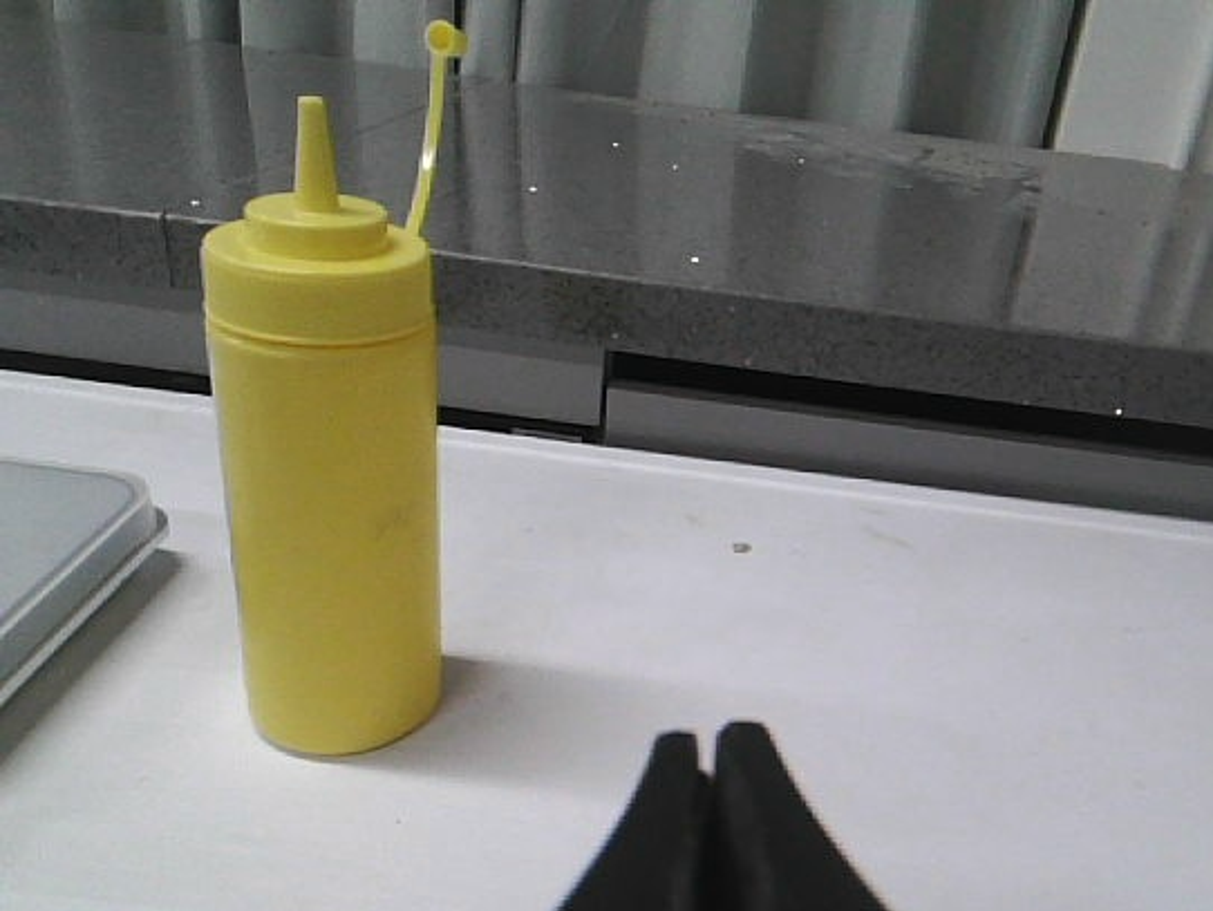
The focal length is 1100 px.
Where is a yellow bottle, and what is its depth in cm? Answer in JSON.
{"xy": [321, 330], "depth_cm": 29.3}
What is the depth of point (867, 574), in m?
0.502
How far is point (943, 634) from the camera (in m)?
0.463
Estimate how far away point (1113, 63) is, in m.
1.045
